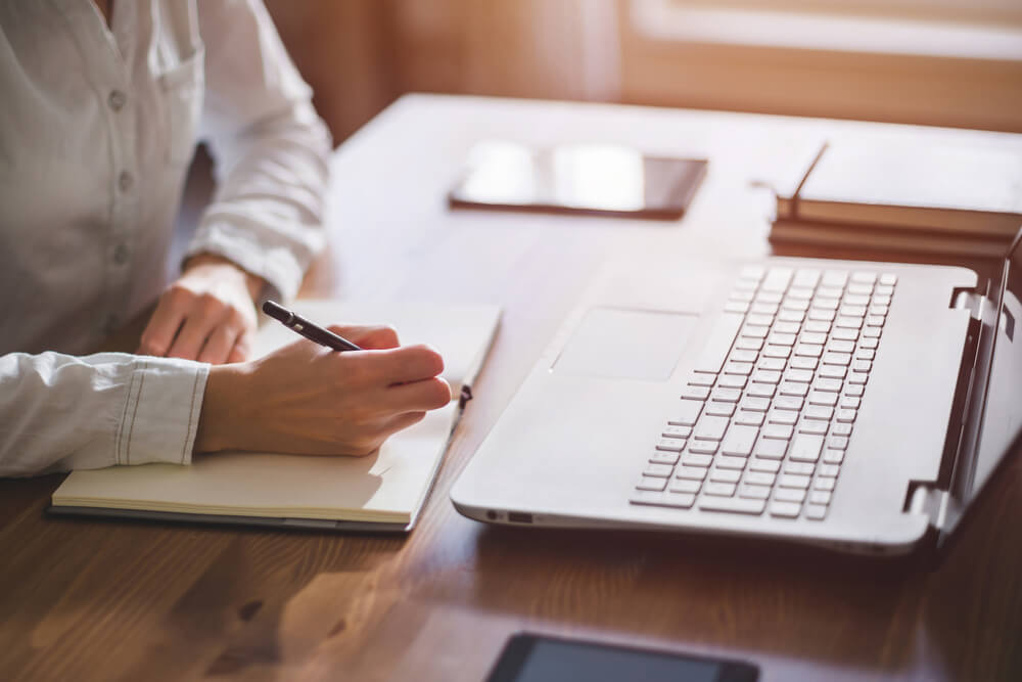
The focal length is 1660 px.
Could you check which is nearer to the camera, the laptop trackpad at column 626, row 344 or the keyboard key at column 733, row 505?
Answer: keyboard key
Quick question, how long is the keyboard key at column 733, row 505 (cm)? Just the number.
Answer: 3.3
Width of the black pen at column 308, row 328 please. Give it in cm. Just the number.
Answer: 0.9
